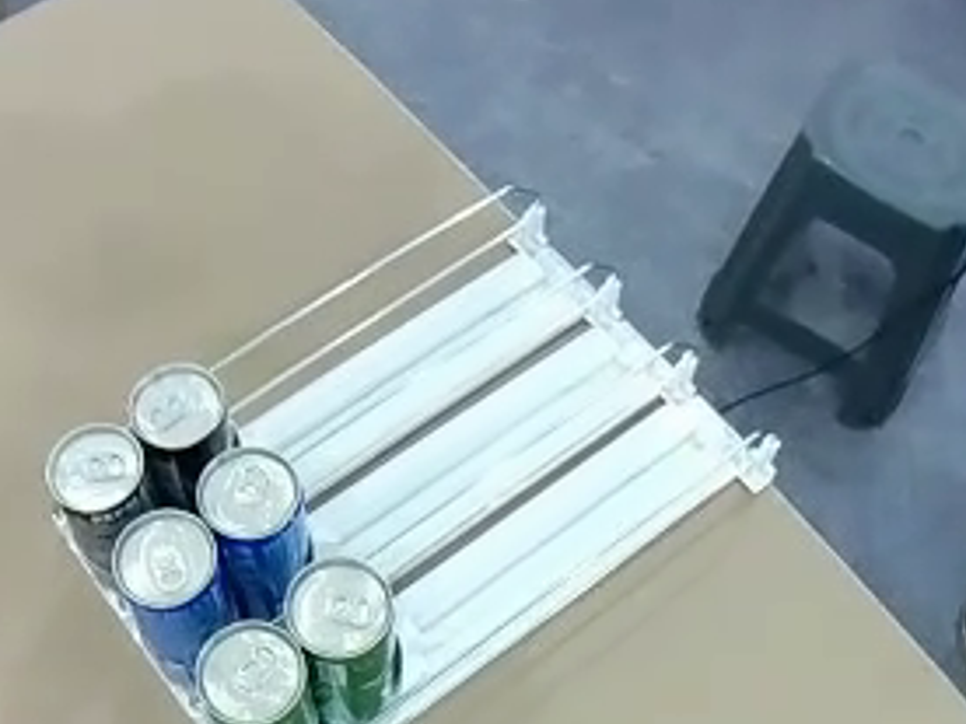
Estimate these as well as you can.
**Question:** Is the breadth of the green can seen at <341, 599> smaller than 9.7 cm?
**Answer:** yes

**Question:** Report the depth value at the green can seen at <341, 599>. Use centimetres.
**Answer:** approximately 59.4 cm

